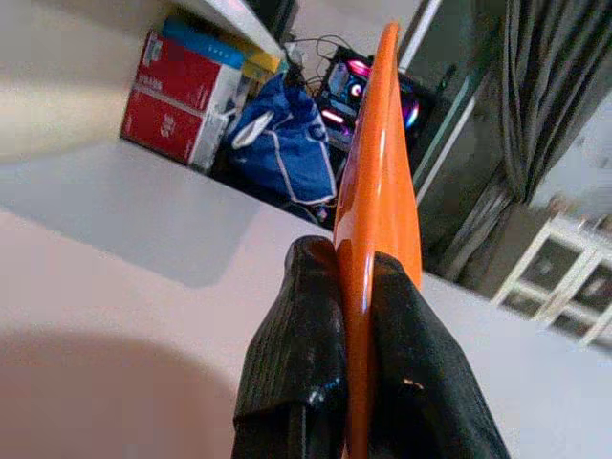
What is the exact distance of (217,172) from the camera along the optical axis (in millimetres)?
847

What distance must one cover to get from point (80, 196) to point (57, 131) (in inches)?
7.05

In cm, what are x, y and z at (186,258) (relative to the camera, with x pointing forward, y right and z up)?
(44.6, -14.1, -3.3)

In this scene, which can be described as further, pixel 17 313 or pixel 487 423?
pixel 17 313

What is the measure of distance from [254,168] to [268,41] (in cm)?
27.5

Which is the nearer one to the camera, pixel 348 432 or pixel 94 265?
pixel 348 432

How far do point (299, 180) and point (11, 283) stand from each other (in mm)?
623

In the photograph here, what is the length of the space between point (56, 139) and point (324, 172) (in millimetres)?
521

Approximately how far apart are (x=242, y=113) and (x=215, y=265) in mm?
458

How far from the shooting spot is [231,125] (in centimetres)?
81.8

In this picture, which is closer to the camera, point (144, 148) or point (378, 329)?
point (378, 329)

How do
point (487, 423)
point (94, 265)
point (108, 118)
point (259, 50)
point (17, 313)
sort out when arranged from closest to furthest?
point (487, 423) → point (17, 313) → point (94, 265) → point (108, 118) → point (259, 50)

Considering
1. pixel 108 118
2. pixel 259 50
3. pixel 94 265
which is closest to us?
pixel 94 265

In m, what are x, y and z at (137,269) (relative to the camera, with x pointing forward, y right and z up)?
(0.386, -0.171, -0.039)

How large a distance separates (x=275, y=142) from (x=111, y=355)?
0.63 metres

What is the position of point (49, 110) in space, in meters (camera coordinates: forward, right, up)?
(0.538, -0.363, 0.167)

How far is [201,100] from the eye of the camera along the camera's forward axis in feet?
2.44

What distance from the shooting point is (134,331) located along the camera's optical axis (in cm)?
30.8

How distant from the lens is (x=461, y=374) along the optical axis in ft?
0.20

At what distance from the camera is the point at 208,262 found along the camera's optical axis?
18.06 inches

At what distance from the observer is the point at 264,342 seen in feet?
0.21

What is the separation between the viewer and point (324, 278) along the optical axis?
74 mm

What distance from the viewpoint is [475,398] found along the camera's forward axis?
5.9 centimetres
